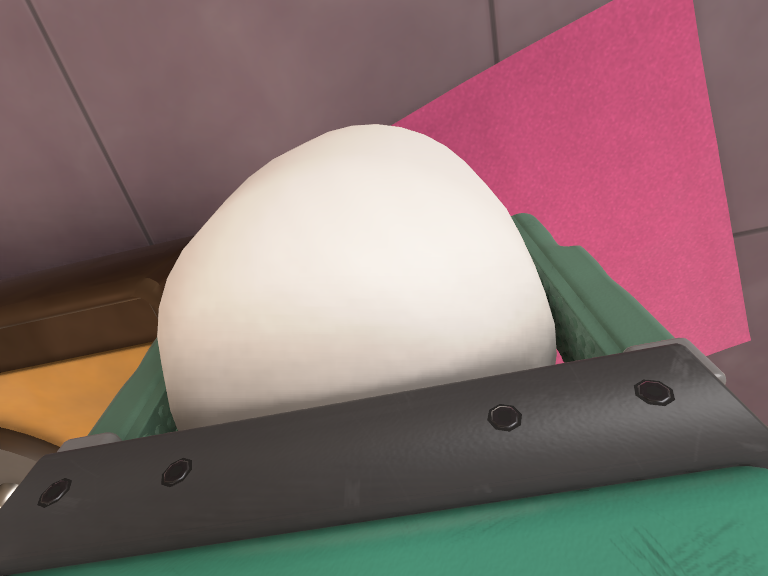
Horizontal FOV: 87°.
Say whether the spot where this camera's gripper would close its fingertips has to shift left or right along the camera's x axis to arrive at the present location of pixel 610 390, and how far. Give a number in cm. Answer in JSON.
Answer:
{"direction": "right", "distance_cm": 3.8}

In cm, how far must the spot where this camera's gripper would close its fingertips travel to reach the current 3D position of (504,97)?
13.2

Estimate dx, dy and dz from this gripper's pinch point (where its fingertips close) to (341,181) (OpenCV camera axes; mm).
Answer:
(-3, -13, -75)

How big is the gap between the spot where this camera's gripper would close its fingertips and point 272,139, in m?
0.119

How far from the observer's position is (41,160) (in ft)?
0.753

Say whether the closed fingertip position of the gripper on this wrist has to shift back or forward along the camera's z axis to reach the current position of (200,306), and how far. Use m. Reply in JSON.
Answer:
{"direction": "back", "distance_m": 0.078}

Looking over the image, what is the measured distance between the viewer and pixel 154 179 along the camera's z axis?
0.768 feet

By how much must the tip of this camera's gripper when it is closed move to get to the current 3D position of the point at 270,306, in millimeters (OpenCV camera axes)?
(-14, 10, -83)

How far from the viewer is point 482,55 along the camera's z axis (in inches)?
8.13

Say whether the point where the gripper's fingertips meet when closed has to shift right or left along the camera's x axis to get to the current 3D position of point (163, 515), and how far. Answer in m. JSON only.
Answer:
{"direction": "left", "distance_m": 0.026}

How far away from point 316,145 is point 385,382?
6.5 centimetres

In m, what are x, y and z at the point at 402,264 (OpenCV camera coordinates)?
(0.003, -0.004, 0.069)

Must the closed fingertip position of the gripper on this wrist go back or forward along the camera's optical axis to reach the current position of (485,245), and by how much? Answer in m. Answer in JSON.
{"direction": "back", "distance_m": 0.074}

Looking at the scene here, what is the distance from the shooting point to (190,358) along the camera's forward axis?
77 mm

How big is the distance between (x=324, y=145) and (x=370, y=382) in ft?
0.202

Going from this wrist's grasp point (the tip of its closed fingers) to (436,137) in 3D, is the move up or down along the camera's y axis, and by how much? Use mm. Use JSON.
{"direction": "up", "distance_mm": 76}

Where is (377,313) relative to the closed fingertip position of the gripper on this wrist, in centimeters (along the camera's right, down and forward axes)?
(0.4, 1.1, -8.4)

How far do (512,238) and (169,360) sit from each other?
0.247 ft

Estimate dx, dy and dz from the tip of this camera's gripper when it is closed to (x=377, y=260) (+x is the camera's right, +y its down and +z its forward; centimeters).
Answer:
(0.4, 0.2, -8.4)

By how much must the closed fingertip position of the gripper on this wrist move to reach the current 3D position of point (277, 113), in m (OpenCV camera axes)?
(-0.052, -0.087, 0.066)
